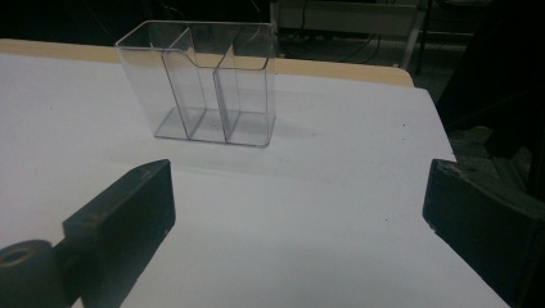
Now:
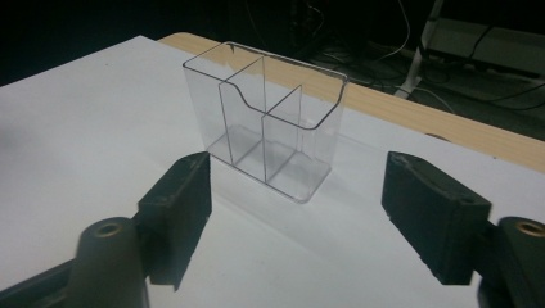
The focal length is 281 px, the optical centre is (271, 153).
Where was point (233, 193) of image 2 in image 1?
[62, 147]
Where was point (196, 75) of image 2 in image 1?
moved
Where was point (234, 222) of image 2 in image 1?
[64, 166]
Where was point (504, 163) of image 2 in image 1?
[282, 75]
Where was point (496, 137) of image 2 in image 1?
[289, 65]
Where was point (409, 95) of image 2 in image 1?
hidden
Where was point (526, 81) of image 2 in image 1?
[361, 42]
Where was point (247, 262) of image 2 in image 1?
[76, 187]
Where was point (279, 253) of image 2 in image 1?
[105, 173]
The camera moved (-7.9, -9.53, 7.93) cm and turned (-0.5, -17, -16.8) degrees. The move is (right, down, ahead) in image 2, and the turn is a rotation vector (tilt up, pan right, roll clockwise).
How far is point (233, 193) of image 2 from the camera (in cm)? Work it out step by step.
Match in image 1: (62, 147)
Lens distortion: small
Corrected for the turn = (62, 147) rotated by (0.5, 17, 16.8) degrees = (179, 105)
Disparity in y = 105 − 193 = -88 px
Pixels from centre = 105 − 153 = -48 px
Depth = (focal length × move down − pixels from centre × move ahead) ÷ disparity = (281 × (-9.53) − (-48) × 7.93) ÷ (-88) = (-2677.93 − (-380.64)) ÷ (-88) = -2297.29 ÷ (-88) = 26.1 cm
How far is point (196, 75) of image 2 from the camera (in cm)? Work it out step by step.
Match in image 1: it moved, so can't triangulate
Depth ≈ 22.7 cm
